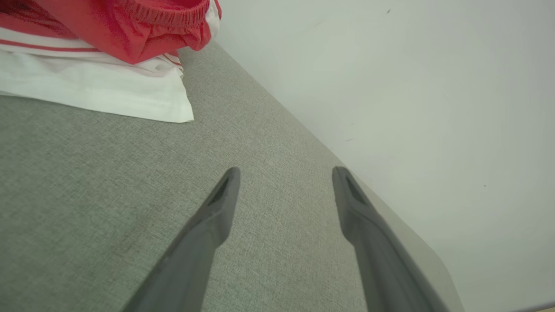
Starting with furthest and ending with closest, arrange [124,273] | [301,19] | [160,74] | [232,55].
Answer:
1. [232,55]
2. [301,19]
3. [160,74]
4. [124,273]

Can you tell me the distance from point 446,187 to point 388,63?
42.0 cm

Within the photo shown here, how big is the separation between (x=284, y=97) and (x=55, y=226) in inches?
20.45

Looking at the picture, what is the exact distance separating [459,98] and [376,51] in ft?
0.760

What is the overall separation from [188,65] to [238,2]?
0.298 meters

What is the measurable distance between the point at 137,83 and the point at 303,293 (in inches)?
9.19

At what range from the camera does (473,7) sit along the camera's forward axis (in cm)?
42.7

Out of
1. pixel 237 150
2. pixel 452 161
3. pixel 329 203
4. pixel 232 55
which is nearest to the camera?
pixel 237 150

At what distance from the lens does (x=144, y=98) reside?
19.2 cm

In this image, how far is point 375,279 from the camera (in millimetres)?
62

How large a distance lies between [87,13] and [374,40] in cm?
49.6

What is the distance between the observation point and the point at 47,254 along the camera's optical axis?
113mm

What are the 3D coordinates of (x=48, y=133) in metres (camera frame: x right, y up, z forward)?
(-0.146, 0.014, 0.142)

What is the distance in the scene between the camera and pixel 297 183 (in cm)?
29.0

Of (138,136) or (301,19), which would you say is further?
(301,19)

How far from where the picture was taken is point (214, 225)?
3.06 inches

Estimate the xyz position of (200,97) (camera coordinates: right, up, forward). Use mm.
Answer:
(-86, 65, 260)

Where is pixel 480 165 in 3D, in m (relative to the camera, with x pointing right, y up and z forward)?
(0.563, -0.026, 0.599)

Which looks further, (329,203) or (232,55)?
(232,55)

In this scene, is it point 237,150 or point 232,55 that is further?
point 232,55

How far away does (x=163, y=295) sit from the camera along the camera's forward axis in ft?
0.176

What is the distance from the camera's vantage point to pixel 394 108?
21.98 inches

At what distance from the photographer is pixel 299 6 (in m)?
0.478
